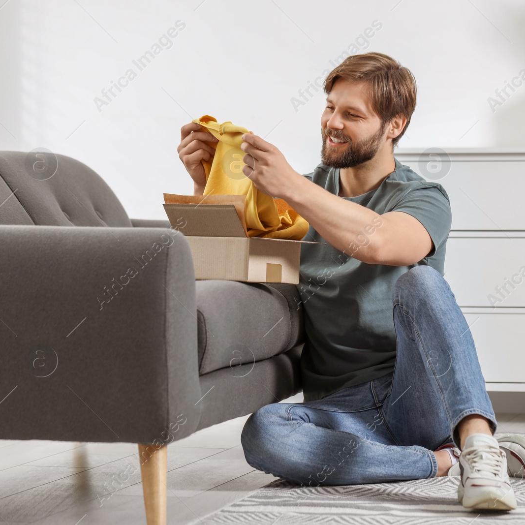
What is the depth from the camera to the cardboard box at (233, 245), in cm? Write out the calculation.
Opposite edges: (164, 195), (297, 283)
Real span across the line of sight: about 29.8 cm
Apparent span = sqrt((297 - 164)^2 + (283 - 195)^2) = 159 px
Focal length: about 2390 px
Depth = focal length * real span / apparent span = 2390 * 29.8 / 159 = 447.9 cm
